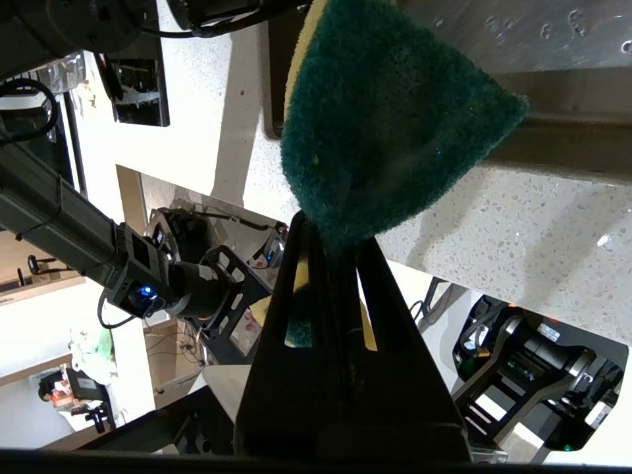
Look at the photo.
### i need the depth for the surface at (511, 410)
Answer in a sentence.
In camera coordinates, the surface at (511, 410) has a depth of 905 millimetres.

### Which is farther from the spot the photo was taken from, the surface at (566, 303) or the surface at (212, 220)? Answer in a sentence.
In terms of distance to the camera, between the surface at (566, 303) and the surface at (212, 220) the larger belongs to the surface at (212, 220).

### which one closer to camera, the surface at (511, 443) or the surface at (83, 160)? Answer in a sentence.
Between the surface at (511, 443) and the surface at (83, 160), the one closer to the camera is the surface at (511, 443).

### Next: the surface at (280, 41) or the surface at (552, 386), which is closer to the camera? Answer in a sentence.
Between the surface at (280, 41) and the surface at (552, 386), the one more in the foreground is the surface at (280, 41).

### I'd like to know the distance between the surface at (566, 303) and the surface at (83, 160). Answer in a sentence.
Taking depth into account, the surface at (566, 303) and the surface at (83, 160) are 1371 millimetres apart.

